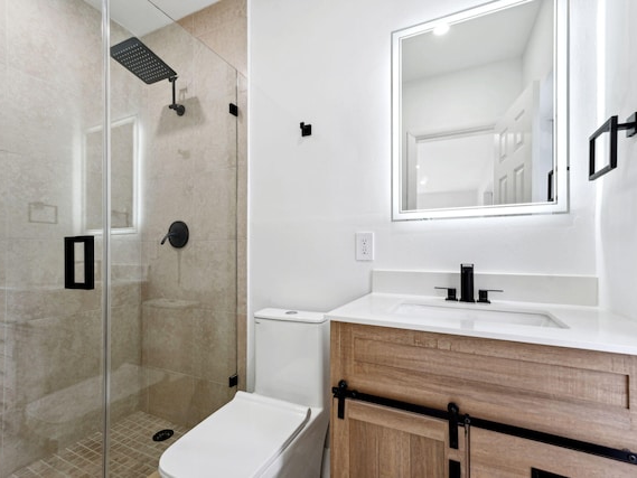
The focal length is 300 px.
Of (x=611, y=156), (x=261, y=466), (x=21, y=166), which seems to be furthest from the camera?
(x=21, y=166)

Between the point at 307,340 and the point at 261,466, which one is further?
the point at 307,340

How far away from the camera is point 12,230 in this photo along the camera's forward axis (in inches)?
50.6

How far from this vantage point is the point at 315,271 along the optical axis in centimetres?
157

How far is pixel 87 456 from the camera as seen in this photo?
1.31 metres

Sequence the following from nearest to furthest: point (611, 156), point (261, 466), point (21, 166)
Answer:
point (611, 156)
point (261, 466)
point (21, 166)

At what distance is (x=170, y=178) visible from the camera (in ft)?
4.87

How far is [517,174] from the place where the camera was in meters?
1.22

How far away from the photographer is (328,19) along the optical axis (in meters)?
1.56

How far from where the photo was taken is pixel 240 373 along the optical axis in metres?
1.76

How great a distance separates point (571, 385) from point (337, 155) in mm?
1229

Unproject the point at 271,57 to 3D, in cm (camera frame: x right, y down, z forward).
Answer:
(-26, -102, 172)

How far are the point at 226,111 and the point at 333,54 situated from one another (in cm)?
65

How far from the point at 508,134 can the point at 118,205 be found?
1670mm

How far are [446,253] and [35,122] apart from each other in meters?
1.85

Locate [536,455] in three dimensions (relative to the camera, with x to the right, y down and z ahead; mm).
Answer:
(530, 524, 726)

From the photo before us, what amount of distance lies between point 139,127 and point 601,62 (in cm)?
183

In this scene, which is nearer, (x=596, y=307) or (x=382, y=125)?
(x=596, y=307)

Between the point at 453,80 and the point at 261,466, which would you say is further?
the point at 453,80

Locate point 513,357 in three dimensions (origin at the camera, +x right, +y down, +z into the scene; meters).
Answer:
(0.49, 0.30, 0.76)

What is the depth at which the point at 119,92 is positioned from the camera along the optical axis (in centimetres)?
132

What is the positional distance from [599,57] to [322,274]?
4.50ft

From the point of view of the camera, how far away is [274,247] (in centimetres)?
169
